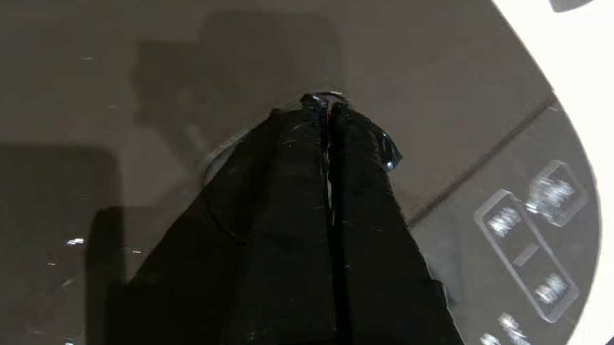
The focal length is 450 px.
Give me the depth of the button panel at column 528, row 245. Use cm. About 16.7 centimetres.
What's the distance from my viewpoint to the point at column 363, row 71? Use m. About 0.170 metres.
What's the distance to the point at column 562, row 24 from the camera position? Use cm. About 51.2 centimetres.
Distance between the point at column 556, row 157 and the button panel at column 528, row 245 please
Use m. About 0.041 metres.
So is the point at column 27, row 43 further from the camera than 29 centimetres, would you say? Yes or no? No.
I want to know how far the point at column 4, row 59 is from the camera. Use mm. About 140 millimetres.
